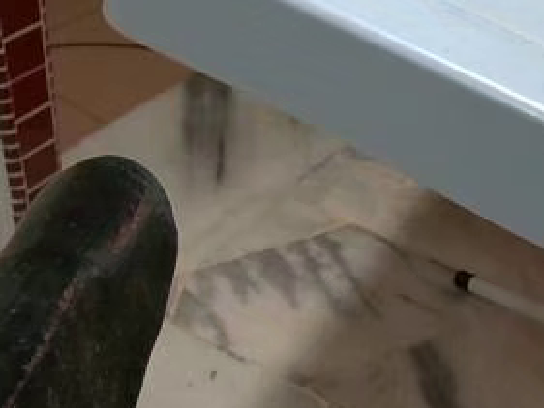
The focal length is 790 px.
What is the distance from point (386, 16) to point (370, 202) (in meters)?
0.969

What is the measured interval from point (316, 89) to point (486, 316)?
2.862 feet

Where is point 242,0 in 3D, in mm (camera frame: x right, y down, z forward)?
(-9, -64, 246)

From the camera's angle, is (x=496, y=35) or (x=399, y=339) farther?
(x=399, y=339)

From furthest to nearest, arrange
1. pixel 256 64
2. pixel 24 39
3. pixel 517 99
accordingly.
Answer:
1. pixel 24 39
2. pixel 256 64
3. pixel 517 99

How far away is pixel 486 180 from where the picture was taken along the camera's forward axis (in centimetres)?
22.9

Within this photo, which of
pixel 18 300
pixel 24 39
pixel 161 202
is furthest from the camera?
pixel 24 39

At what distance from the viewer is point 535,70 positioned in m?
0.222

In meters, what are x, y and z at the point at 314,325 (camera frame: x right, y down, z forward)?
(0.057, 0.157, 1.023)

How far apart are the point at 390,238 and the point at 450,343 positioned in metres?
0.193

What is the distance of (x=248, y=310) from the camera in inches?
40.65

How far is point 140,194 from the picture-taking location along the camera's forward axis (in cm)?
9.4

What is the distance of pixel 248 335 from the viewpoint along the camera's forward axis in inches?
39.52

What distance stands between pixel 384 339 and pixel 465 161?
2.668 ft

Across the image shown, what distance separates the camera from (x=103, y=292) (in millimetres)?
78

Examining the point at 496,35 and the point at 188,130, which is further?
the point at 188,130

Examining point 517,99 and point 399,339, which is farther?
point 399,339

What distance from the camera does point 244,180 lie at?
1201mm

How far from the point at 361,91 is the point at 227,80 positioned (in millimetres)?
52

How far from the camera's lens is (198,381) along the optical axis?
95.4 cm

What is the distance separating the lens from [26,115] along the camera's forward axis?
829mm

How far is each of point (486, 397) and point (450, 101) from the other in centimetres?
81.8

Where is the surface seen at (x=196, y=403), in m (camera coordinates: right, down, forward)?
(-0.085, 0.231, 0.937)
